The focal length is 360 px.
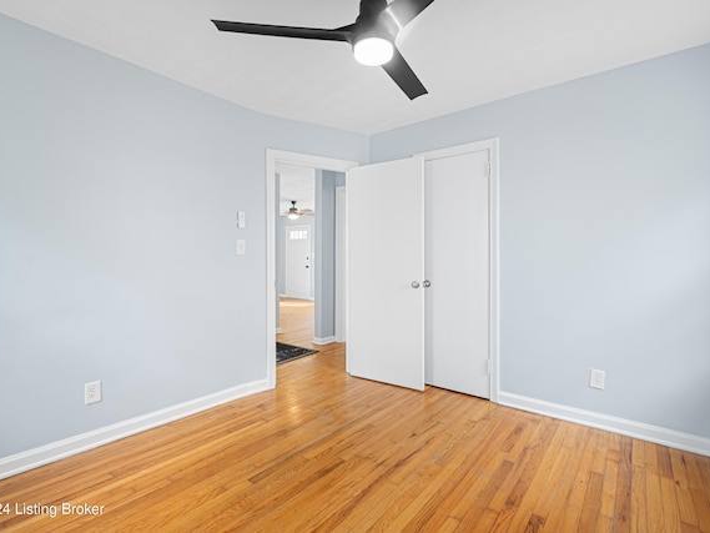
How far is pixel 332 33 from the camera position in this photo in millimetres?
1451

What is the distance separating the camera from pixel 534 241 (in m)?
2.66

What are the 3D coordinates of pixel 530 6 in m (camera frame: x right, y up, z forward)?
(0.87, 1.28, 1.75)

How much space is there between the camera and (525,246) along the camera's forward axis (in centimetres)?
270

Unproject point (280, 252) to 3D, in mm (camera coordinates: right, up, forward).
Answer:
(-2153, 394, 10501)

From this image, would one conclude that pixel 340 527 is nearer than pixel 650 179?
Yes

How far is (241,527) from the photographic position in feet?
5.14

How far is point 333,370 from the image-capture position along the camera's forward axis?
3.71m

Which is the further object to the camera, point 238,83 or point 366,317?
point 366,317

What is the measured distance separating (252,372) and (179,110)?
2.12 metres

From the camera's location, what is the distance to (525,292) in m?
2.71

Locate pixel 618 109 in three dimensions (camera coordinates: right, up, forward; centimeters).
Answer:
(173, 103, 232)

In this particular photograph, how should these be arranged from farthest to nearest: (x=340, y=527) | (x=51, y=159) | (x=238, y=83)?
(x=238, y=83) > (x=51, y=159) > (x=340, y=527)

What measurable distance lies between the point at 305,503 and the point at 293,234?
9.13 meters

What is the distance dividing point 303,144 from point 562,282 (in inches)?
96.7

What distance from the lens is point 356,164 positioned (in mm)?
3646

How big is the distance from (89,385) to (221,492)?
111 centimetres

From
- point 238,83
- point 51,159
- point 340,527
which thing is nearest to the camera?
point 340,527

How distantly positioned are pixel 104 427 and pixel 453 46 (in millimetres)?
3133

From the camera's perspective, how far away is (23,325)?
2001 mm

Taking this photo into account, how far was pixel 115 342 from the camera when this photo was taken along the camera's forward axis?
2.33 metres

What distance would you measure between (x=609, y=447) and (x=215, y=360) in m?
2.77

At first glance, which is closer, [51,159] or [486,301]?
[51,159]
